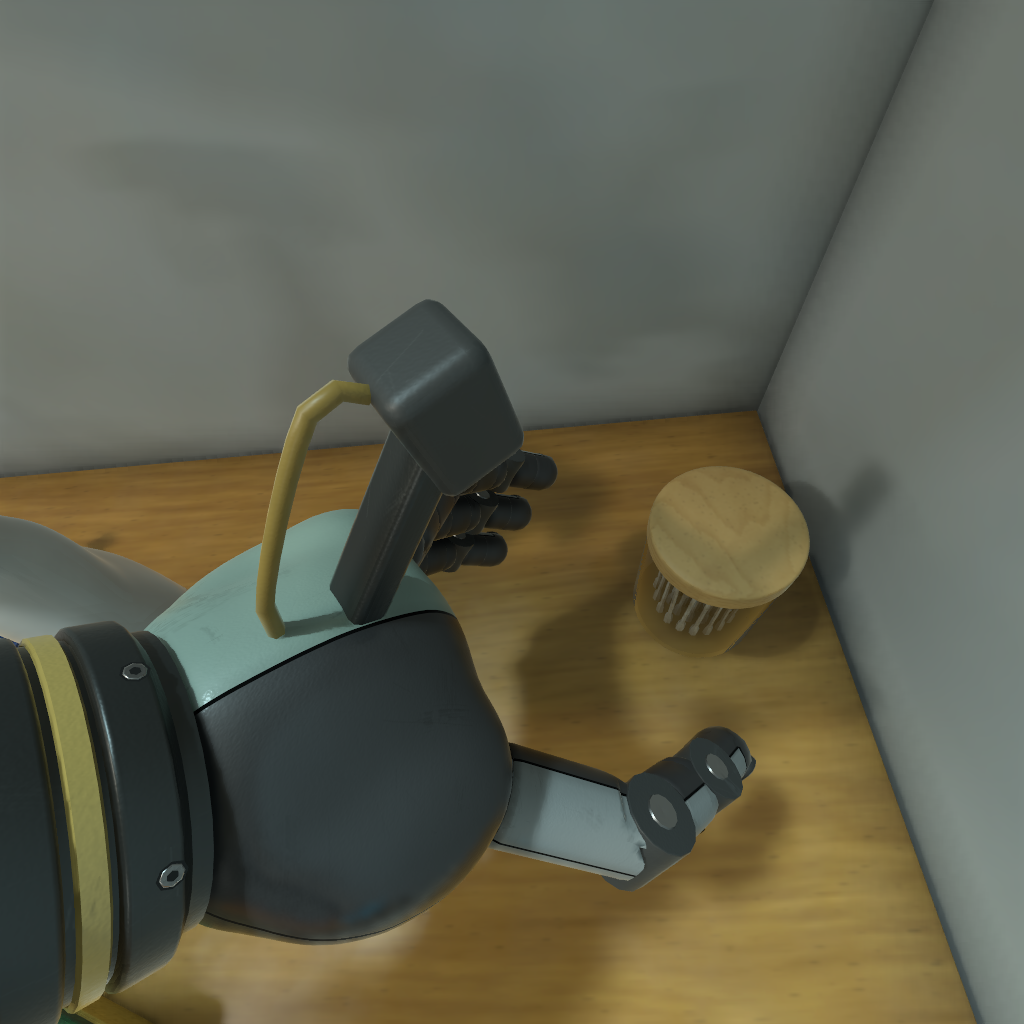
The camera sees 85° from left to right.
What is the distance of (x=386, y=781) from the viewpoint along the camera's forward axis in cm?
10.0

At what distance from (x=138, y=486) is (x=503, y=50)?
1.293 ft

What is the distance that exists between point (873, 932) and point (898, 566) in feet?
0.558

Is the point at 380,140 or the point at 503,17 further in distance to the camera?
the point at 380,140

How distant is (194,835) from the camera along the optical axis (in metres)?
0.085

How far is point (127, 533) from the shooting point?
41.2 centimetres

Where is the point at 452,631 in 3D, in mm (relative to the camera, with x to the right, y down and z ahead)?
(-13, 26, 120)

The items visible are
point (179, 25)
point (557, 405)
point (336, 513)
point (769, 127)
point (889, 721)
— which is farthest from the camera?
point (557, 405)

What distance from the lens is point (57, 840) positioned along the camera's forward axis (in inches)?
2.85

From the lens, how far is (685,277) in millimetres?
321

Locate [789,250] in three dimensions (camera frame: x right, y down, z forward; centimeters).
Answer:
(15.5, -14.6, 30.9)

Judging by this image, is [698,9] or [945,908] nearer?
[698,9]

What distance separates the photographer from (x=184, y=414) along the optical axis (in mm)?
401

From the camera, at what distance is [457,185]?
27.2 centimetres

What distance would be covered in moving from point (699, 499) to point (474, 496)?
11.9 cm

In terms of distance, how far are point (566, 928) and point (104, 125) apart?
42.5cm

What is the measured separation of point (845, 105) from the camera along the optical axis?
24.9 centimetres

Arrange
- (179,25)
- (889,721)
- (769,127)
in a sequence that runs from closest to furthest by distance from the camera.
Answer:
(179,25), (769,127), (889,721)

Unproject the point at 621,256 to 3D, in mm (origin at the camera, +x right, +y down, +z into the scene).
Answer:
(61, -142, 308)

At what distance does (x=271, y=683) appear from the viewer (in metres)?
0.095

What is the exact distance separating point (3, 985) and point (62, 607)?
17.5 centimetres

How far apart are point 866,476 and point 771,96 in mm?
185

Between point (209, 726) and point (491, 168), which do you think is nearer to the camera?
point (209, 726)
